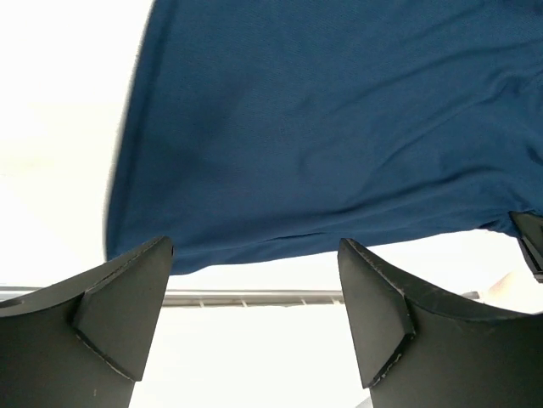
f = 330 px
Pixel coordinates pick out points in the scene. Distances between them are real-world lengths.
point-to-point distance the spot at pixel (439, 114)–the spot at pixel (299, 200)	13.8 centimetres.
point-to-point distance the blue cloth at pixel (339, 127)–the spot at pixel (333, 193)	6.2 centimetres.
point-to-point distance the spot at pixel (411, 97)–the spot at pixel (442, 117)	4.7 centimetres.
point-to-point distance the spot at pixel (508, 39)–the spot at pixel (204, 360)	43.2 centimetres.
